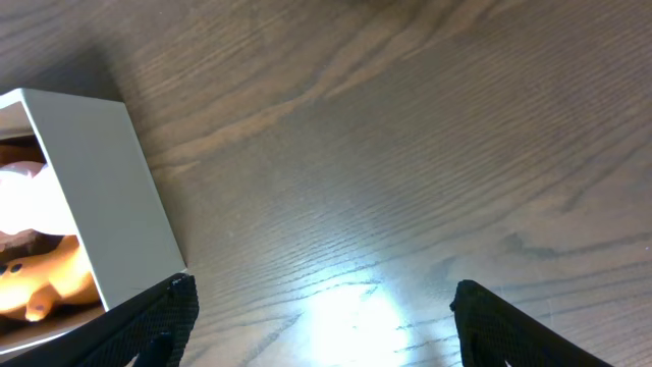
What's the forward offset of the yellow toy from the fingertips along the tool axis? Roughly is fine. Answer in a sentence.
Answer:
Only counting the approach direction, the yellow toy is forward of the fingertip plane by 16cm.
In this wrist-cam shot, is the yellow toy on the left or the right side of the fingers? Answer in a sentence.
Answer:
For alignment with the yellow toy, the direction of travel is left.
